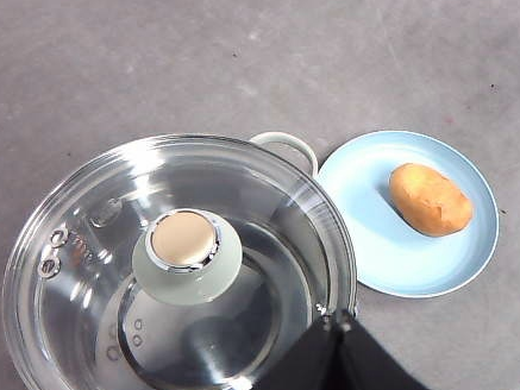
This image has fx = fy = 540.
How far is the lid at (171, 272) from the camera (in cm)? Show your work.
Real size ≈ 24.2 cm
Opposite edges: (27, 385), (301, 172)
Apparent size = √((301 - 27)² + (385 - 172)²) = 347 px
Distance = focal length × real size / apparent size = 540 × 24.2 / 347 = 37.7 cm
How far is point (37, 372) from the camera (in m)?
0.354
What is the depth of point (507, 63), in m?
0.720
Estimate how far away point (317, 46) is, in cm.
69.7
